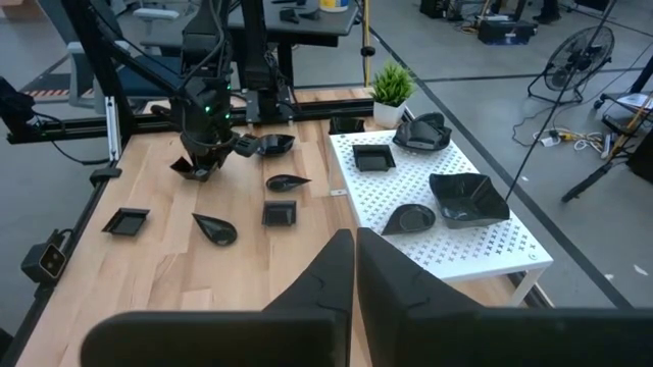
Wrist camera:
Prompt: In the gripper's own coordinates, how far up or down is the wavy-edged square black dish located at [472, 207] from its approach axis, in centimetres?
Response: down by 12.3

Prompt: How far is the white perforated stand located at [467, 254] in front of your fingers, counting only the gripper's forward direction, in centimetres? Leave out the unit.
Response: 25.5

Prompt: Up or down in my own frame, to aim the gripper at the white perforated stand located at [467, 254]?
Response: down

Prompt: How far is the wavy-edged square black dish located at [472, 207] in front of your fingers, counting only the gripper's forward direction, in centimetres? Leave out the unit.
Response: 29.9

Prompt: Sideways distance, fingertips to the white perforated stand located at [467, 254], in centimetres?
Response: right by 16.6

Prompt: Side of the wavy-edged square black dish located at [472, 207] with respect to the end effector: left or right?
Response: right

